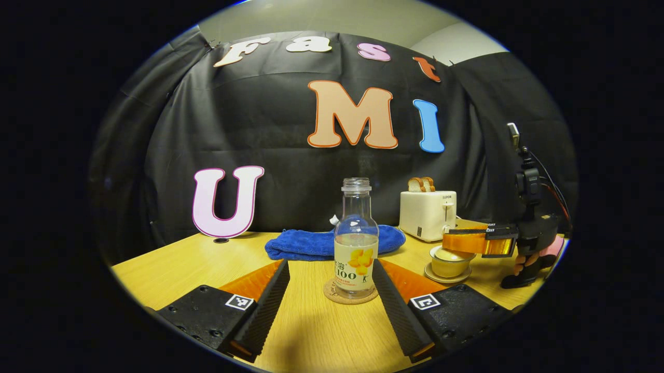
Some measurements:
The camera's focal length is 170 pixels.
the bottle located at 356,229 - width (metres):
0.052
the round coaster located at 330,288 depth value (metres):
0.214
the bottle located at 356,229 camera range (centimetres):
18.5
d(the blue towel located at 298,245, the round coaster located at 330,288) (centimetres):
16.1
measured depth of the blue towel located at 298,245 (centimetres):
35.5
